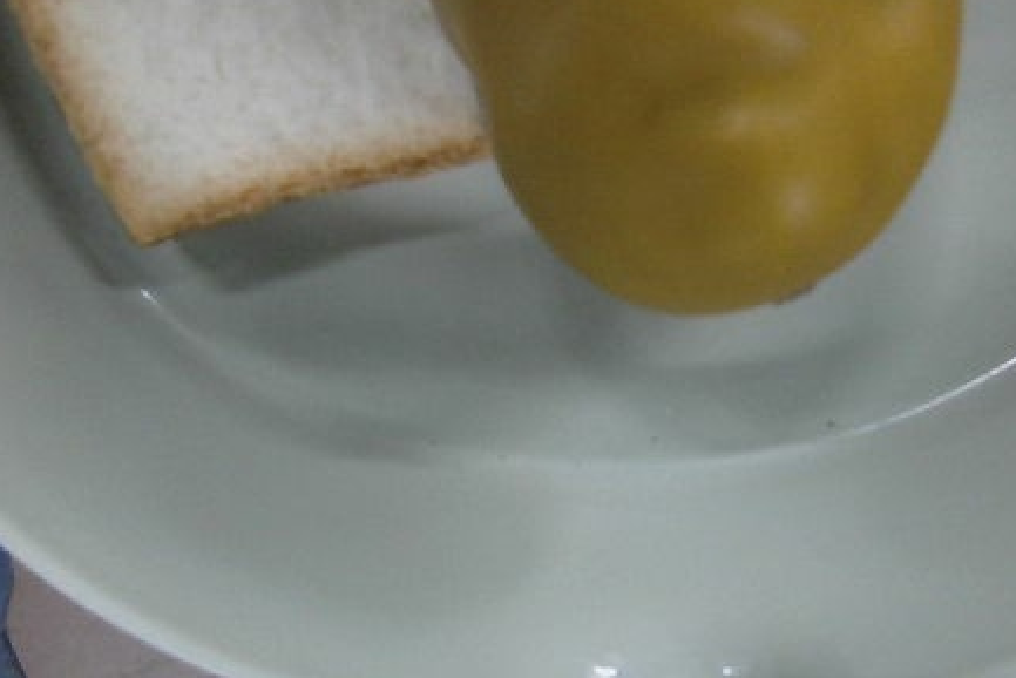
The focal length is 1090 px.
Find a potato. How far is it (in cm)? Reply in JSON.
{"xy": [695, 106], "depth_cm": 12.0}
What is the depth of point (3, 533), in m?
0.13
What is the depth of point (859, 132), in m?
0.12
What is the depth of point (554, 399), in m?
0.19
